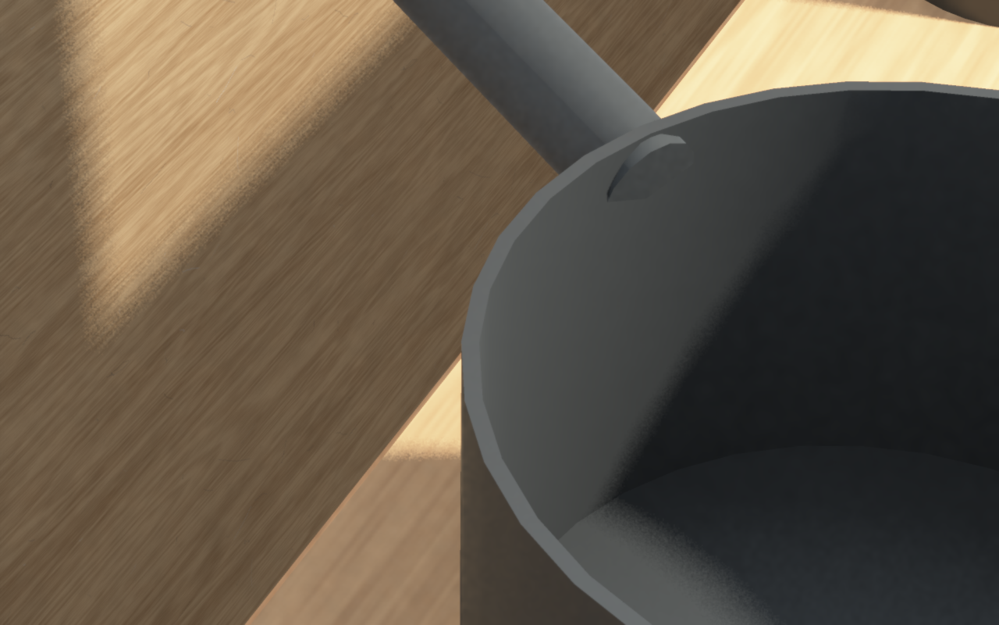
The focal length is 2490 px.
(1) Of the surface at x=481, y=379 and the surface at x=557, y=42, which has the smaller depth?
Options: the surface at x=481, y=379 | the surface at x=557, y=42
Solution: the surface at x=481, y=379
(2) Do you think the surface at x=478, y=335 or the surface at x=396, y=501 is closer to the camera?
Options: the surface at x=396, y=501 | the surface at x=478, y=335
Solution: the surface at x=478, y=335
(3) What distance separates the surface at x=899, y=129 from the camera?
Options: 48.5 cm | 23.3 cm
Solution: 48.5 cm
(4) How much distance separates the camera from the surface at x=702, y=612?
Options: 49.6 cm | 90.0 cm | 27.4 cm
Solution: 49.6 cm
